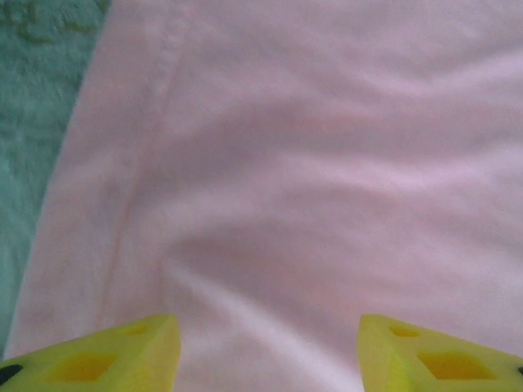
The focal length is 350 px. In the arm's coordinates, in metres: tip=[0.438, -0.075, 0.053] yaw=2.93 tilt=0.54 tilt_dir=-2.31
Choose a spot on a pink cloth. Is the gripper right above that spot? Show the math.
Pink cloth: at (329, 168)
Going straight down, the gripper lands at: (244, 305)
Gap right in the picture ≈ 0.032 m
Gap up in the picture ≈ 0.049 m
Picture right, in the arm's axes = (cos(yaw), sin(yaw)) = (cos(2.93), sin(2.93)) = (-0.978, 0.210)
Picture up, in the arm's axes = (-sin(yaw), cos(yaw)) = (-0.210, -0.978)
Move = gap right × picture right + gap up × picture up = 0.032 × (-0.978, 0.210) + 0.049 × (-0.210, -0.978) = (-0.042, -0.041) m
New position = tip + move = (0.438, -0.075) + (-0.042, -0.041) = (0.396, -0.116) m
Distance to move = √((-0.042)² + (-0.041)²) = 0.059 m
Lined up (within 0.02 m)? 0.059 ≥ 0.02, so no
